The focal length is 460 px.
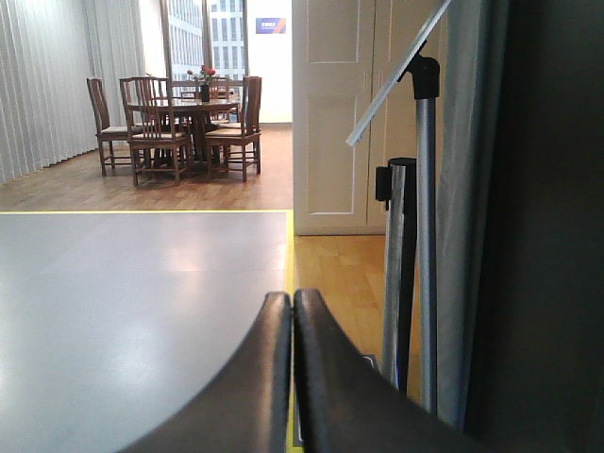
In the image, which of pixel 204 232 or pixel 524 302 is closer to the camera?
pixel 524 302

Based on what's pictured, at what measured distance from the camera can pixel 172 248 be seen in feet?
10.458

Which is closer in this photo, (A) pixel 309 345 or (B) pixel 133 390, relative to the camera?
(A) pixel 309 345

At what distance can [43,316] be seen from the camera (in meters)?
2.296

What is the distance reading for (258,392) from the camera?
74 millimetres

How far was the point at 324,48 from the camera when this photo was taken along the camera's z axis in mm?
2901

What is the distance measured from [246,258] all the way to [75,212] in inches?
71.13

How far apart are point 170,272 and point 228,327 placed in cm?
75.7

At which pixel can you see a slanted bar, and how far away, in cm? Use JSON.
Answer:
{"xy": [425, 237], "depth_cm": 68.3}

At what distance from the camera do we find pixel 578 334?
0.776 meters

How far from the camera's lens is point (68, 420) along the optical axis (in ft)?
5.677

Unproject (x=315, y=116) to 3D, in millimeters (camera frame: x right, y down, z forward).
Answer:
(167, -593, 3027)

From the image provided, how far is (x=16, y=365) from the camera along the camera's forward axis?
2021 millimetres

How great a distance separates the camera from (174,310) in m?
2.428

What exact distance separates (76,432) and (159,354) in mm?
447

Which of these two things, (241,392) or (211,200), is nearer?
(241,392)

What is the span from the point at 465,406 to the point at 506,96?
78.3 centimetres

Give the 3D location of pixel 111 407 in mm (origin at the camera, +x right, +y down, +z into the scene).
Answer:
(-657, 736, 1748)
